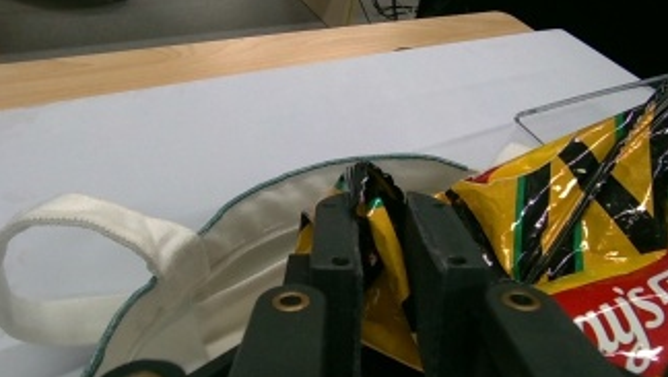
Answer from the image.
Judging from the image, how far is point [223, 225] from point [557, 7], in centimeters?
~143.3 cm
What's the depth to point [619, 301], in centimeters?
~9.4 cm
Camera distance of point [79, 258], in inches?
~9.9 in
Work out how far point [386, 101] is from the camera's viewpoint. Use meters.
~0.418 m
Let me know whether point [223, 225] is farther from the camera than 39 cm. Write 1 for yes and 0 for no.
0
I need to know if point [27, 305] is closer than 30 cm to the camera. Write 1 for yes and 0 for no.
1
